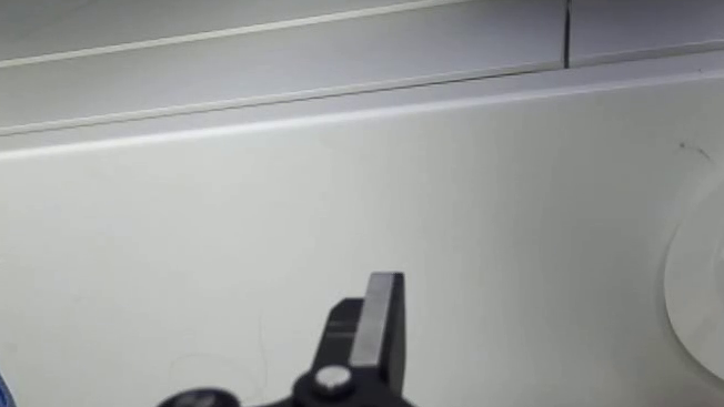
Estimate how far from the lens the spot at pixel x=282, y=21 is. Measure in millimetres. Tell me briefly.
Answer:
Close to 691 mm.
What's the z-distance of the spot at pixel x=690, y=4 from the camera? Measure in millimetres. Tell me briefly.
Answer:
481 mm from the camera.
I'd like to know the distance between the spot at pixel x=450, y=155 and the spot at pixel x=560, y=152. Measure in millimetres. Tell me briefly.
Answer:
I'd say 63 mm.
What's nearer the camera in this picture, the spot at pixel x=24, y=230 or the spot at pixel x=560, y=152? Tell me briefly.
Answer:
Should be the spot at pixel x=560, y=152.
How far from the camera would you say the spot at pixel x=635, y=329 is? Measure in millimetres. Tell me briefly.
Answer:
466 mm from the camera.
